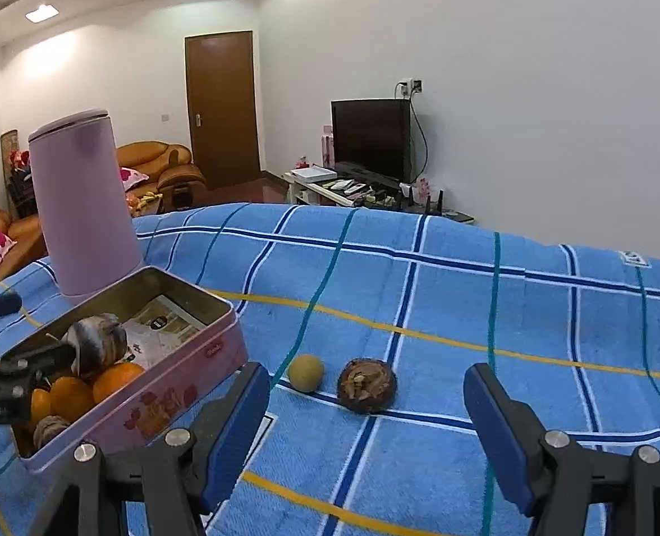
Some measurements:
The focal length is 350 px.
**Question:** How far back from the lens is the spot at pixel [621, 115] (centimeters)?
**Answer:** Around 73.8 cm.

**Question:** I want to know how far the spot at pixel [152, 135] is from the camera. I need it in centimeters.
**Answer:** 356.7 cm or so.

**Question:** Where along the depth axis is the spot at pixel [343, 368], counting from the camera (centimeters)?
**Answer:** 24.8 cm.

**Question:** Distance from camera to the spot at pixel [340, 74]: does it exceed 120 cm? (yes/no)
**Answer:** Yes.

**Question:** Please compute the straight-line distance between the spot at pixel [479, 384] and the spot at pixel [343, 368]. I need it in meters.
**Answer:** About 0.164 m apart.

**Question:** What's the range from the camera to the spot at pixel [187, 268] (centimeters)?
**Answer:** About 39.8 cm.

